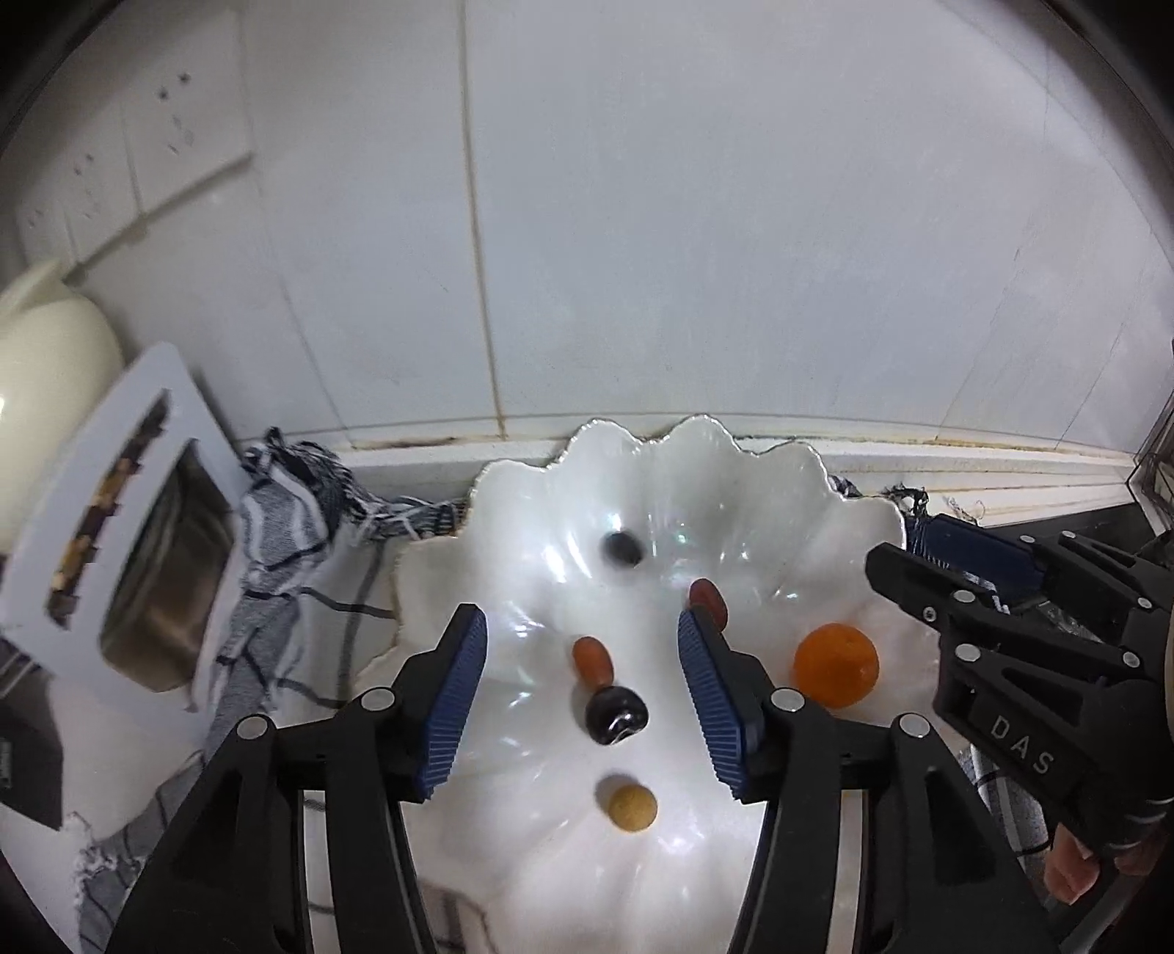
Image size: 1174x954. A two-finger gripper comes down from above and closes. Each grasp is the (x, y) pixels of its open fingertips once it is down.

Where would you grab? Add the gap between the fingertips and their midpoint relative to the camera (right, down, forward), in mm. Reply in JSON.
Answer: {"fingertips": [[584, 809], [674, 806]], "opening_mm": 41, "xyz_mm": [22, 139, 167]}

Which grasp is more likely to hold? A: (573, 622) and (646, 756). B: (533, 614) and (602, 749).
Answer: A

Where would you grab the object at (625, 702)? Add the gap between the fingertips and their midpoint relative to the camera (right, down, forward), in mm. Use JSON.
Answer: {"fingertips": [[544, 749], [652, 669]], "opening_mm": 67, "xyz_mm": [9, 100, 198]}

